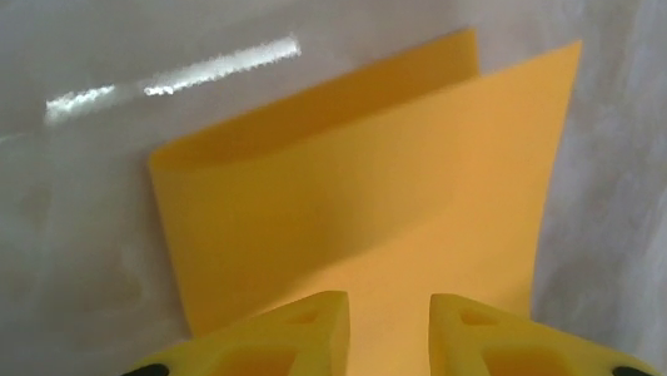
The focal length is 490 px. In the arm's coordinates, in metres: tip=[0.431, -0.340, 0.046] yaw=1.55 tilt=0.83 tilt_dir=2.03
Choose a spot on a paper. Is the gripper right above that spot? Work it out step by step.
Paper: pixel (369, 169)
Where the gripper would land: (317, 280)
Error right in the image: about 0.016 m
Error up in the image: about 0.023 m
Image right, in the arm's axes = (cos(yaw), sin(yaw)) = (cos(1.55), sin(1.55)) = (0.021, 1.000)
Image up, in the arm's axes = (-sin(yaw), cos(yaw)) = (-1.000, 0.021)
Move = error right * image right + error up * image up = 0.016 * (0.021, 1.000) + 0.023 * (-1.000, 0.021) = (-0.023, 0.016) m
Target = tip + move = (0.431, -0.340) + (-0.023, 0.016) = (0.408, -0.324) m
Distance to move = sqrt((-0.023)^2 + 0.016^2) = 0.028 m
Lined up (within 0.02 m)? 0.028 >= 0.02, so no
